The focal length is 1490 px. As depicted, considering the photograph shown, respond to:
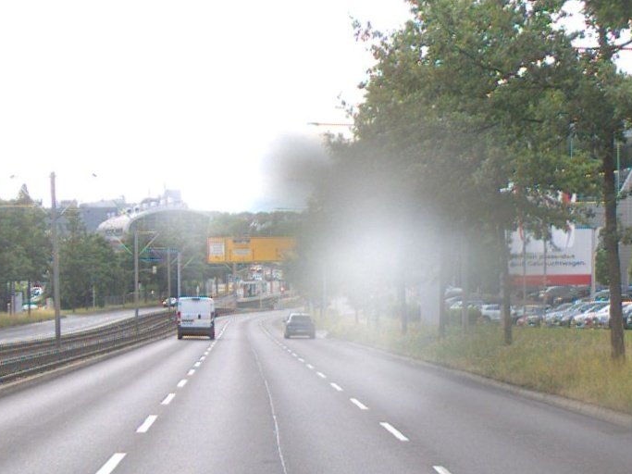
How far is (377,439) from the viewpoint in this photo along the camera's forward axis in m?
18.0

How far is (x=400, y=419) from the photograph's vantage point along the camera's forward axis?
21.2m

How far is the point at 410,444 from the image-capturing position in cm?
1716

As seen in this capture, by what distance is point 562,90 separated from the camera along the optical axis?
92.3ft

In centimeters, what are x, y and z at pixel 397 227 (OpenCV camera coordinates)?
(339, -39, 6256)

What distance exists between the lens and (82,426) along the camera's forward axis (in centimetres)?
1989

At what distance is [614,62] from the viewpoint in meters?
26.4

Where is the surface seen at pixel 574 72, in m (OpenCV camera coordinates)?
(4.56, -2.76, 26.55)

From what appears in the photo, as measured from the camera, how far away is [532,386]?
27991 mm

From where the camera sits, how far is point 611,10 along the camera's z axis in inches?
617

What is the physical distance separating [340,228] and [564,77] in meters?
49.8

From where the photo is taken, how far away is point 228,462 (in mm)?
15229

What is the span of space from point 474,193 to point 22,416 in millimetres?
19195

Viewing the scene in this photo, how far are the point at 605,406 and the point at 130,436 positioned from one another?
7564 mm

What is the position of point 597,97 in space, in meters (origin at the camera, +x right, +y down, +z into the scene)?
(4.87, -2.29, 25.97)
